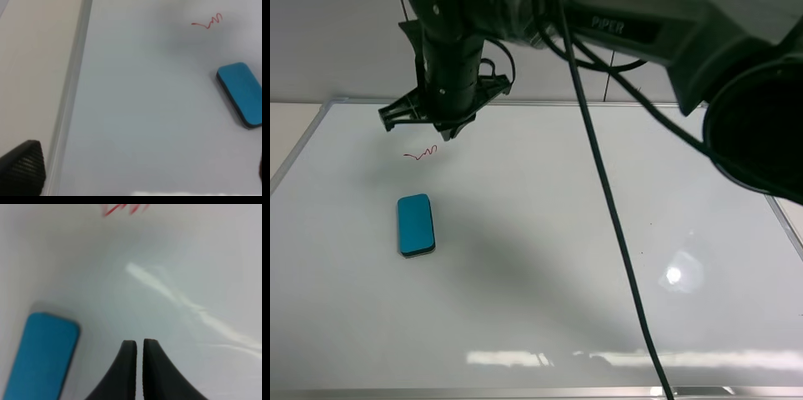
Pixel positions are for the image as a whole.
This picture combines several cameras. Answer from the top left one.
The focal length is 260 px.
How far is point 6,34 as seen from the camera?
49.5cm

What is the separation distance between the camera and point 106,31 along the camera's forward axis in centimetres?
49.4

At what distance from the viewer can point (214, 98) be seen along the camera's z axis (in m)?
0.41

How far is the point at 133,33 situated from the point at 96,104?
6.44 inches

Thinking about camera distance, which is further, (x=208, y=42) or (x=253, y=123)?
(x=208, y=42)

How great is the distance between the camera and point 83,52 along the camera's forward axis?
1.535ft

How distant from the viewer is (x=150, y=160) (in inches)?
13.74

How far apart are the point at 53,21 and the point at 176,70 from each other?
0.26 metres

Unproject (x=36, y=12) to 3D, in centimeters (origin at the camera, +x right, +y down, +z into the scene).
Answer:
(-18.6, -16.9, 52.9)

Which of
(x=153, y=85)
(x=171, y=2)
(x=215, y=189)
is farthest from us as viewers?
(x=171, y=2)

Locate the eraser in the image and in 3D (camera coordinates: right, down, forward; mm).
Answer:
(245, 93), at (168, -7, 389)

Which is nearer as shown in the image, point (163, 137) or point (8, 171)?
point (8, 171)

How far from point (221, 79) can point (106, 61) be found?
0.19 meters

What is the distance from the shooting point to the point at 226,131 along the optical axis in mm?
371

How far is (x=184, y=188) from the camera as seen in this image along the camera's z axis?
0.33m

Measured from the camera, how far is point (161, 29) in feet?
1.62

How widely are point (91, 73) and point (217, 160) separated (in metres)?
0.23

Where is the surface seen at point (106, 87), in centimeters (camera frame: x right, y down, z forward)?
(-4.0, -1.6, 42.3)
